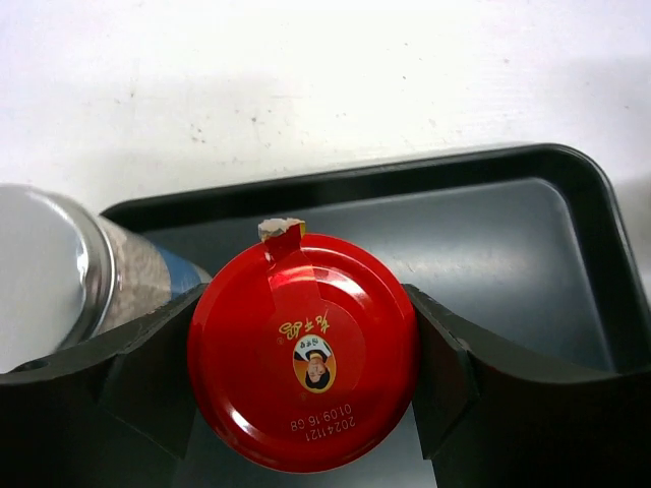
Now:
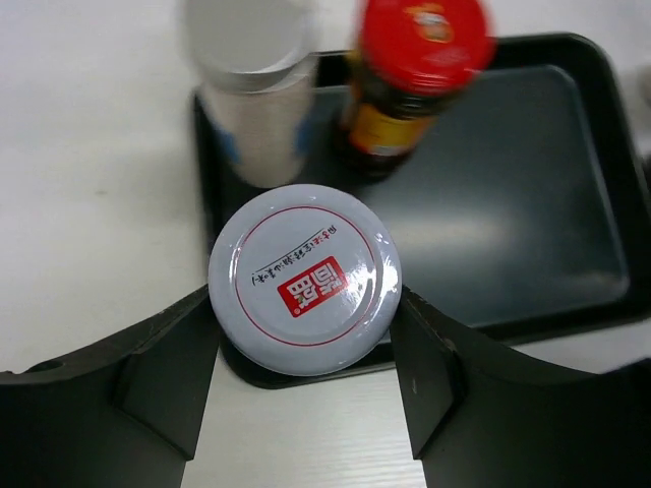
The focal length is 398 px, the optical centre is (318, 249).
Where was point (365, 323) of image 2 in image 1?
moved
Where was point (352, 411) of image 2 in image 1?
out of view
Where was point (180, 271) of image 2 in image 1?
hidden
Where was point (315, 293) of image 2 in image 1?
moved
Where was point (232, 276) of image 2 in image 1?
moved
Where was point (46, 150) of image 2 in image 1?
out of view
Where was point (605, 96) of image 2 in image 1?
[600, 226]
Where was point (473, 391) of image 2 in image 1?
on the gripper
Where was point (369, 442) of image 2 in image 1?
out of view
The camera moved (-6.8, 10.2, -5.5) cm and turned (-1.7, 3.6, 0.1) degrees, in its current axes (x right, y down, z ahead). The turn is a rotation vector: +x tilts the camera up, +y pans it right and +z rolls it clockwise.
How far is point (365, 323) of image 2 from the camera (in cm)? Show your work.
Match in image 1: it moved, so can't triangulate
Estimated depth ~ 12.3 cm
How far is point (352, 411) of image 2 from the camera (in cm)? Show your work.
Match in image 1: out of view, so can't triangulate
Estimated depth ~ 28.5 cm
